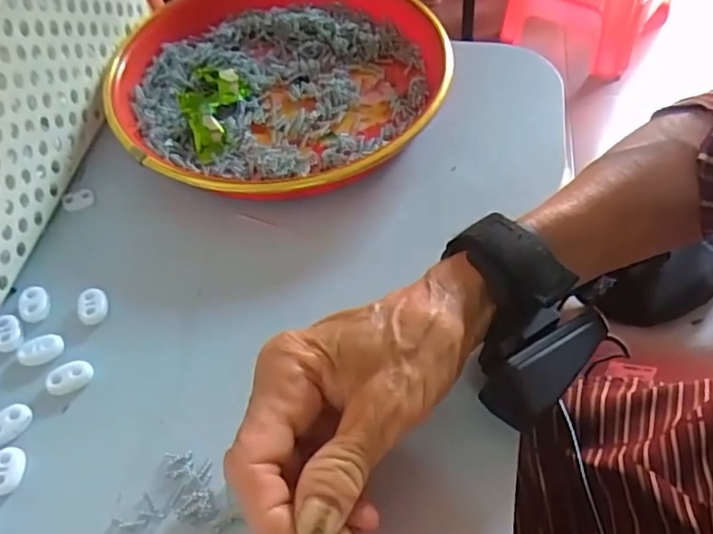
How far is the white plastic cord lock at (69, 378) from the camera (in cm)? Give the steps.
Edge pixels: (45, 387), (93, 369)
Actual size ≈ 2.6 cm
Size in the image = √((93 - 45)² + (387 - 369)²) = 51 px
Focal length ≈ 600 px
Distance = focal length × actual size / size in the image = 600 × 2.6 / 51 = 30.6 cm
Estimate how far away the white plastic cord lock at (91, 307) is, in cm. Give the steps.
Edge pixels: (92, 288), (92, 326)
Actual size ≈ 2.1 cm
Size in the image = 326 - 288 = 38 px
Distance = focal length × actual size / size in the image = 600 × 2.1 / 38 = 33.2 cm
